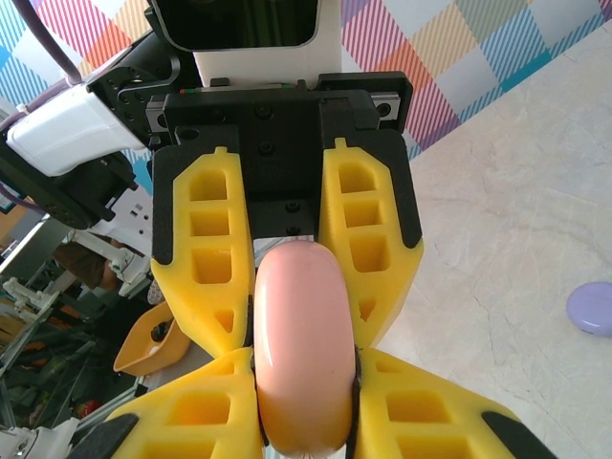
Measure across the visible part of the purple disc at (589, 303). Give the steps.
True size ~ 4.4 cm
Opposite edges: (589, 283), (589, 332)
Size in pixels = 332 - 283 = 49 px
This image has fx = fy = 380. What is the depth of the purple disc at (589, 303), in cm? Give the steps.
Depth = focal length * true size / size in pixels = 380 * 4.4 / 49 = 34.1 cm
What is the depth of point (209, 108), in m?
0.123
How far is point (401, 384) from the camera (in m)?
0.071
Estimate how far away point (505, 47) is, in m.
0.641
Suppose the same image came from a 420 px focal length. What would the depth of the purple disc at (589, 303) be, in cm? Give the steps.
Depth = focal length * true size / size in pixels = 420 * 4.4 / 49 = 37.7 cm
